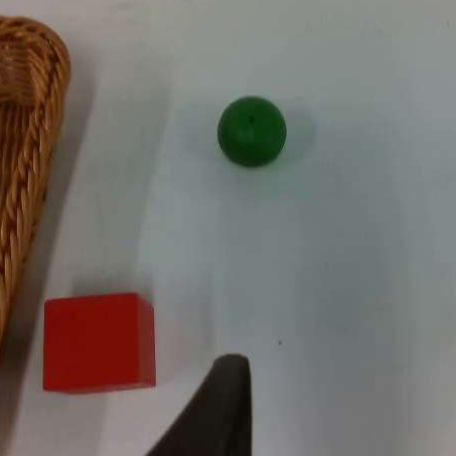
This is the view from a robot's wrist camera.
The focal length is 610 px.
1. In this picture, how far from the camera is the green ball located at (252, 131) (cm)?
38.0
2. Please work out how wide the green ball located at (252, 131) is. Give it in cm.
4.4
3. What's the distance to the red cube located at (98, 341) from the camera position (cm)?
32.5
